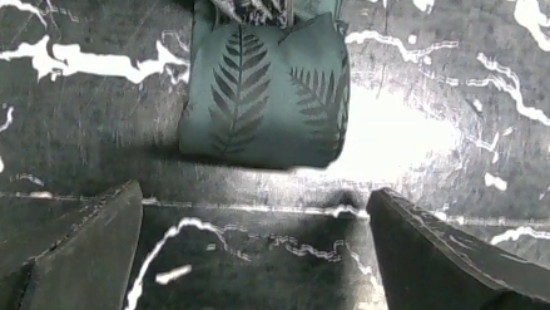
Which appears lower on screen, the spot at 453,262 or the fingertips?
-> the spot at 453,262
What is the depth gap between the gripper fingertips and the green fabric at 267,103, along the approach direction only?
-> 0.3 in
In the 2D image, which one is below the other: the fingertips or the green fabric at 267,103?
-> the fingertips
